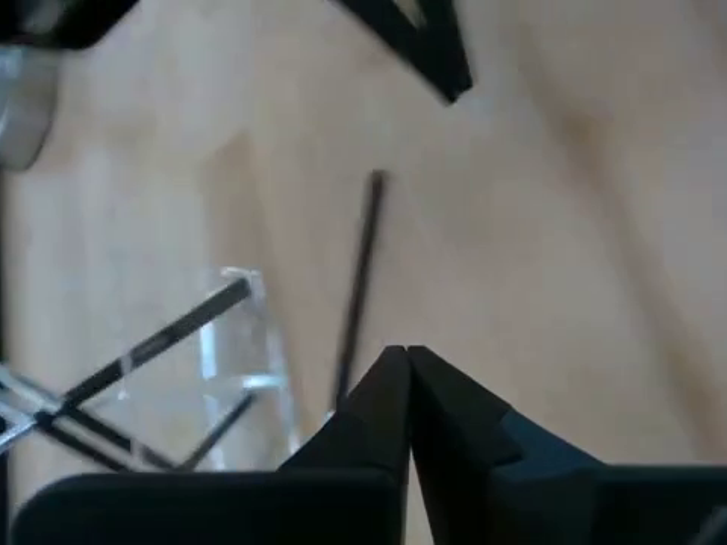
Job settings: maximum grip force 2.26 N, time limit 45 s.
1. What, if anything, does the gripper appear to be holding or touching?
It isn't clearly holding anything, though a thin dark stick lies just beyond its fingertips and contact can't be ruled out.
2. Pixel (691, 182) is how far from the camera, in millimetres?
158 millimetres
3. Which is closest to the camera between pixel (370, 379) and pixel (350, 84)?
pixel (370, 379)
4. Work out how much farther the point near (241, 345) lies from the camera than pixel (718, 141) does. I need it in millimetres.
116 millimetres
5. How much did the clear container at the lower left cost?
Can't tell from the photo.
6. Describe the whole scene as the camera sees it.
A blurry view looks down on a light wooden surface, with black gripper parts at the bottom edge. A thin dark stick lies near the middle, and a clear container with several dark sticks in or across it sits at the lower left. Other dark objects and part of a greyish, rounded item show along the top and left edges.
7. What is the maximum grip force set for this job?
2.26 N
